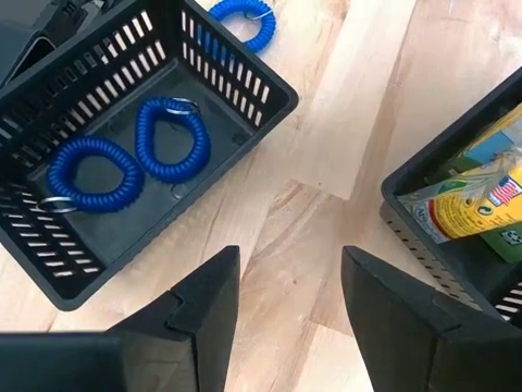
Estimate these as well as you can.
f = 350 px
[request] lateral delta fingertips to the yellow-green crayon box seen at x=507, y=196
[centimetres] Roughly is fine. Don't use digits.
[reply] nine centimetres right
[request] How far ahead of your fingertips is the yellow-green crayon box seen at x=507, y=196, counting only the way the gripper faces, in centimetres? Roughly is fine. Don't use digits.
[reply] four centimetres
